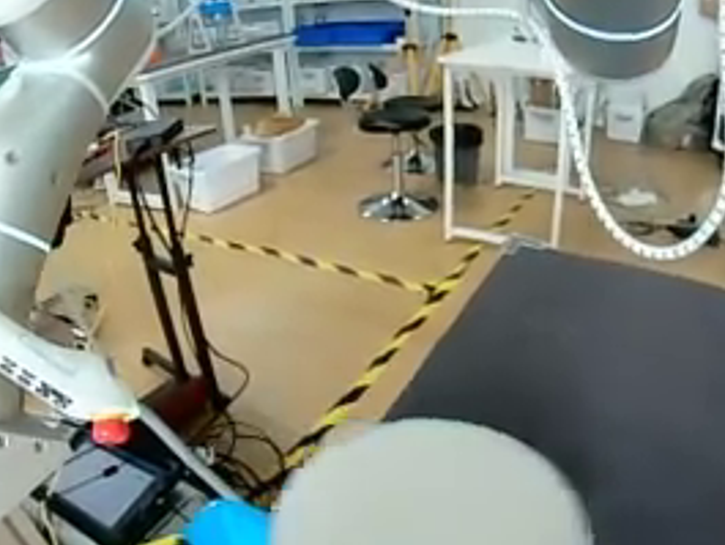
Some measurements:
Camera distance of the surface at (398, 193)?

Somewhere near 2.59 metres.

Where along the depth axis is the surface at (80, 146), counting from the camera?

It's about 0.45 metres away.

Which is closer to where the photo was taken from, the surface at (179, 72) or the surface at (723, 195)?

Closer: the surface at (723, 195)

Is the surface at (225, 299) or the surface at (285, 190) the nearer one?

The surface at (225, 299) is closer to the camera.

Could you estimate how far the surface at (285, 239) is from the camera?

2.36 metres or so.

